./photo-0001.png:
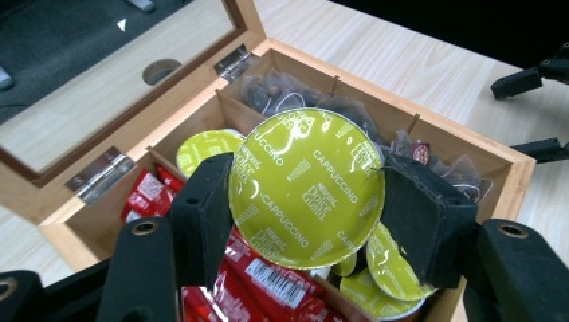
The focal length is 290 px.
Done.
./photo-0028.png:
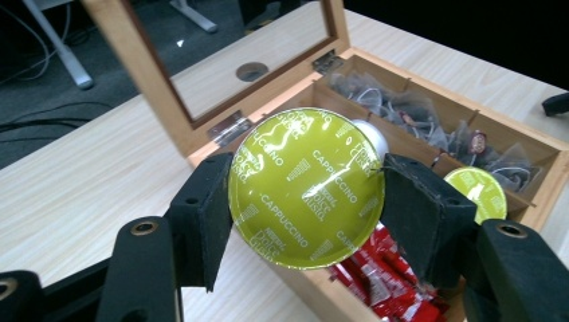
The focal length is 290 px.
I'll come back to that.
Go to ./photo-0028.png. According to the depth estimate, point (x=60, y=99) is 1487 mm from the camera.
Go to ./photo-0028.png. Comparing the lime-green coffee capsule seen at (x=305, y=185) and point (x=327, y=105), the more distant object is point (x=327, y=105).
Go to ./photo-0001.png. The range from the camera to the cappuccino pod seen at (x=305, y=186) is 84 mm.
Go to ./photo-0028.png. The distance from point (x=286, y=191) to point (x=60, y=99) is 1848 mm.
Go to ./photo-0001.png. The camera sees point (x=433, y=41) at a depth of 381 mm.
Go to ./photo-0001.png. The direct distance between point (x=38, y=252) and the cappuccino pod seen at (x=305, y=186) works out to 275 mm.
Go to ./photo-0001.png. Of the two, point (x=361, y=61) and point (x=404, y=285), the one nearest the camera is point (x=404, y=285).
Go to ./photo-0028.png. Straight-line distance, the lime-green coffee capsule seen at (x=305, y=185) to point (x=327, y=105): 234 mm.
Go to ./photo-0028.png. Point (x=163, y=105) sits 227 mm from the camera.
